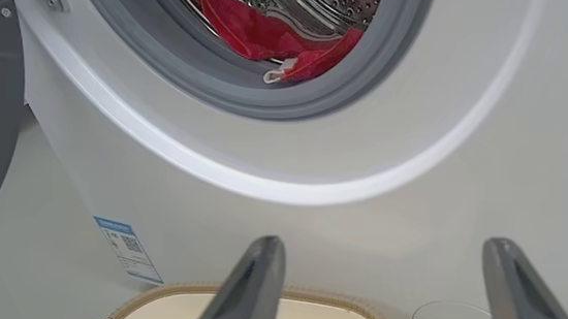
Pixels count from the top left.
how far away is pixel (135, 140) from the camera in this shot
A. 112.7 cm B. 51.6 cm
B
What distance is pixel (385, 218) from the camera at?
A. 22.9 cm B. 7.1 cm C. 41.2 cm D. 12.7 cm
C
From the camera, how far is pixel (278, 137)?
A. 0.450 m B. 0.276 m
A
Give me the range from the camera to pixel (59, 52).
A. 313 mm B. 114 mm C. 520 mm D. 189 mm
C
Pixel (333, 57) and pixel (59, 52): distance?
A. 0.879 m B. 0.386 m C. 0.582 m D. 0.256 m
D
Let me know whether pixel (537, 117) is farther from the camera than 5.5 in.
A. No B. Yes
B
